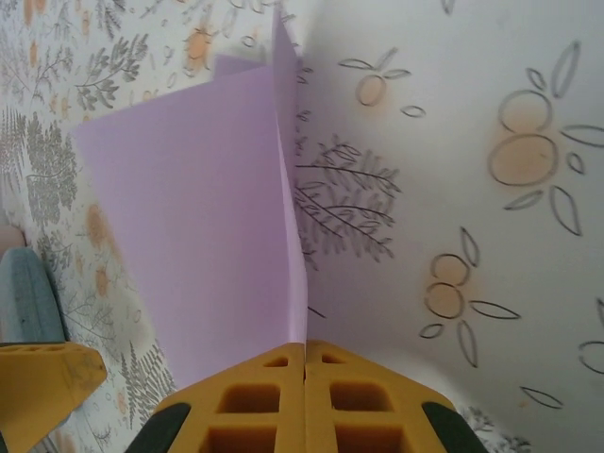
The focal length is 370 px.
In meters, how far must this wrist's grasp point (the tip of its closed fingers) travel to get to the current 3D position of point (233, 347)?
0.029

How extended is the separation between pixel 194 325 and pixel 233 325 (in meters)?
0.011

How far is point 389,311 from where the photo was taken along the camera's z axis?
103 mm

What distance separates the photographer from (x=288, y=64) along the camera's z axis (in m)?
0.108

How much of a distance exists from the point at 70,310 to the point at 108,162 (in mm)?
265

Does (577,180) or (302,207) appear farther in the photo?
(302,207)

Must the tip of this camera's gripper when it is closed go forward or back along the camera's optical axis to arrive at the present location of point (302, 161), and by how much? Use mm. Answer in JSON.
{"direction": "forward", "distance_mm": 27}

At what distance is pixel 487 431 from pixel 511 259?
1.66 inches

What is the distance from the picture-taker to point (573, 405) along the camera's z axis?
2.97 inches

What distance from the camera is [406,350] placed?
3.94 inches

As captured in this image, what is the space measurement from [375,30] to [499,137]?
0.146ft

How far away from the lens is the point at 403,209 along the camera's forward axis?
0.320 ft

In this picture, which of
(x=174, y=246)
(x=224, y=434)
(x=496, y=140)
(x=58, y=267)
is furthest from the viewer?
(x=58, y=267)

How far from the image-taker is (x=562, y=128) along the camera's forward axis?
7.3cm

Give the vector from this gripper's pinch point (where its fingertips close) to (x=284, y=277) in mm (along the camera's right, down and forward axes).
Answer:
(-6, -19, 15)

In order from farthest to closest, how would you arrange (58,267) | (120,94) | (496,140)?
(58,267) → (120,94) → (496,140)

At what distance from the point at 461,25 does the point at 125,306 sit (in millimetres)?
224

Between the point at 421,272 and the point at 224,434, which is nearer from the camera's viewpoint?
the point at 224,434

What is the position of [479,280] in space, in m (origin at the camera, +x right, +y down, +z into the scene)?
(0.041, 0.013, 0.086)

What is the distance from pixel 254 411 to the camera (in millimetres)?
74

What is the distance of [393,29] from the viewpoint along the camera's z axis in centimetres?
9.5

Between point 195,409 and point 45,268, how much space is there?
36.4cm

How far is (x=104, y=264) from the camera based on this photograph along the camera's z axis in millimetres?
245

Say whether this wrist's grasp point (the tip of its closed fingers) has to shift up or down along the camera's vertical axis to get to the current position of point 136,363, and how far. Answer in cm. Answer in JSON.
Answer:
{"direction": "down", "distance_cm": 4.9}

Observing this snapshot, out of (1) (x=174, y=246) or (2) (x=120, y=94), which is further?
(2) (x=120, y=94)

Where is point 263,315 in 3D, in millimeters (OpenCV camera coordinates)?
(-12, 27, 111)

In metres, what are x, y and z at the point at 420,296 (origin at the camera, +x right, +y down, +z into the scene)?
(0.031, 0.018, 0.096)
